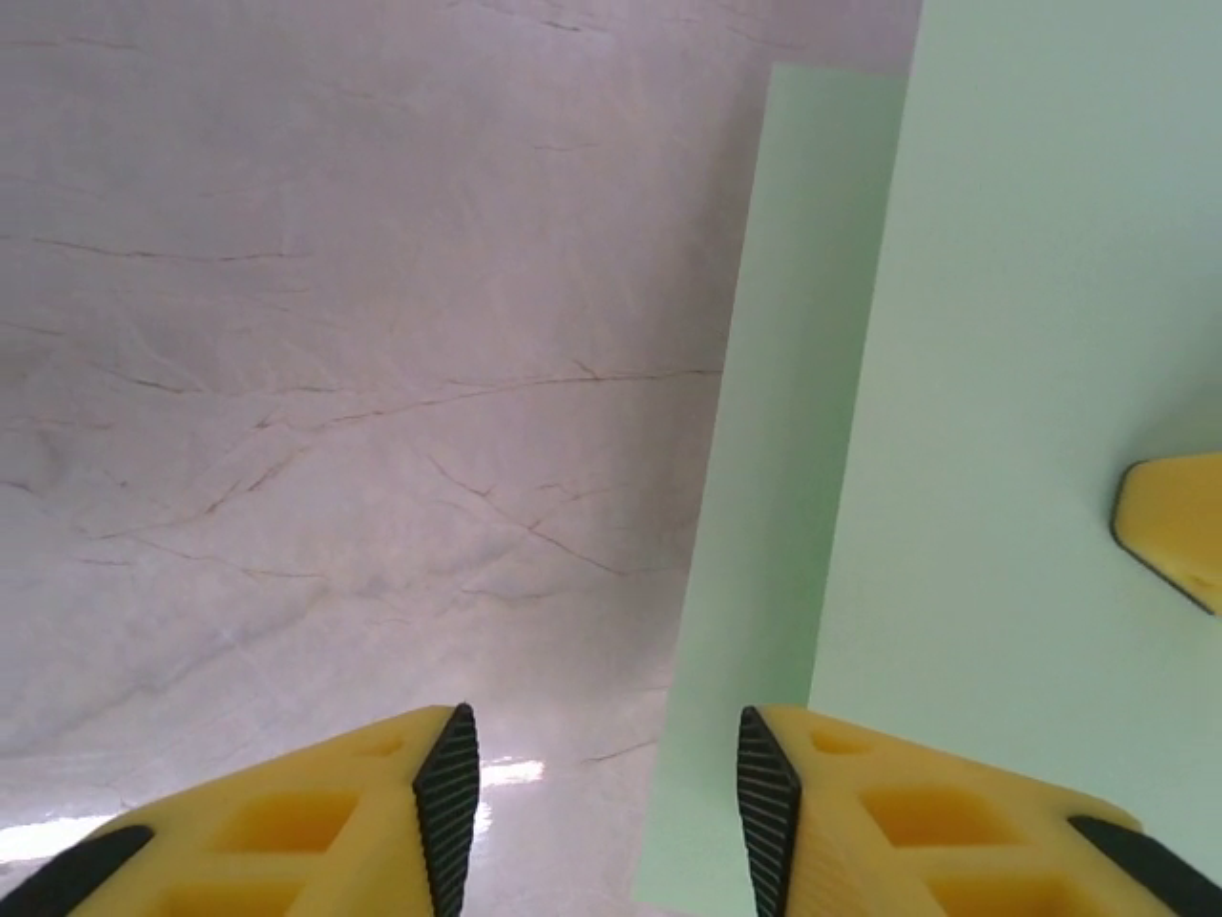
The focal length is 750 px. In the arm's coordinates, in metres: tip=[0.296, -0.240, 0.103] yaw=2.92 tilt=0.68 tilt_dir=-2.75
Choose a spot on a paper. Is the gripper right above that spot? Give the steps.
Paper: pixel (1032, 384)
Going straight down, the gripper lands at: (388, 597)
Offset right in the image ≈ 0.090 m
Offset up in the image ≈ 0.045 m
Image right, in the arm's axes = (cos(yaw), sin(yaw)) = (cos(2.92), sin(2.92)) = (-0.976, 0.220)
Image up, in the arm's axes = (-sin(yaw), cos(yaw)) = (-0.220, -0.976)
Move = offset right × image right + offset up × image up = 0.090 × (-0.976, 0.220) + 0.045 × (-0.220, -0.976) = (-0.098, -0.024) m
Goal = tip + move = (0.296, -0.240) + (-0.098, -0.024) = (0.198, -0.264) m
Distance to move = √((-0.098)² + (-0.024)²) = 0.101 m
Lined up (within 0.02 m)? 0.101 ≥ 0.02, so no
